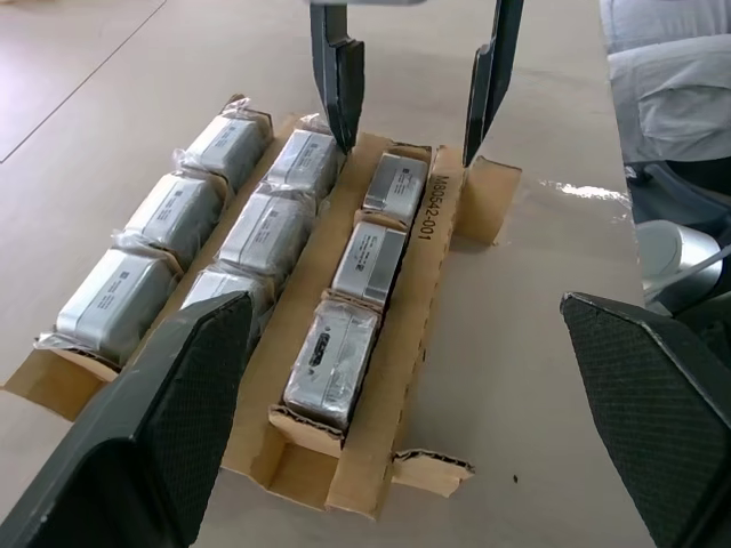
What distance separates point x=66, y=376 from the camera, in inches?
approx. 6.7 in
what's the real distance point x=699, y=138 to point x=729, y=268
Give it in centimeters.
approx. 51.3 cm
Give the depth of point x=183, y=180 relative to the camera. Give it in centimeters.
approx. 19.9 cm
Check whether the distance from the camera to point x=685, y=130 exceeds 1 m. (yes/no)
no
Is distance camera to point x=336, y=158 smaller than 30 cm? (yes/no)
yes
